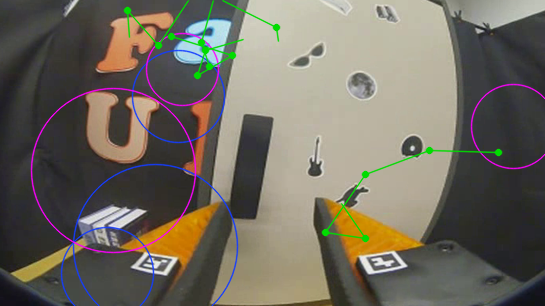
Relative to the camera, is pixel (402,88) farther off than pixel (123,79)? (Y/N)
N
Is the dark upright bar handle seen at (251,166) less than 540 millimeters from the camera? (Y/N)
Y
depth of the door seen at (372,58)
Approximately 344 millimeters
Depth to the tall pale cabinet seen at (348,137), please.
Approximately 350 millimeters
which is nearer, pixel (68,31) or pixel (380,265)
Pixel (380,265)
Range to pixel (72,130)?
Approximately 882 millimeters
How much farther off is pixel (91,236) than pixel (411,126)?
Approximately 108 millimeters
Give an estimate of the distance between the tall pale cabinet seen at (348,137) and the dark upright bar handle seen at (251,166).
Approximately 140 millimeters
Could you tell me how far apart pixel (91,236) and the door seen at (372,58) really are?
Approximately 713 millimeters
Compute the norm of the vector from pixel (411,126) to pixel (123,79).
Approximately 1007 millimeters
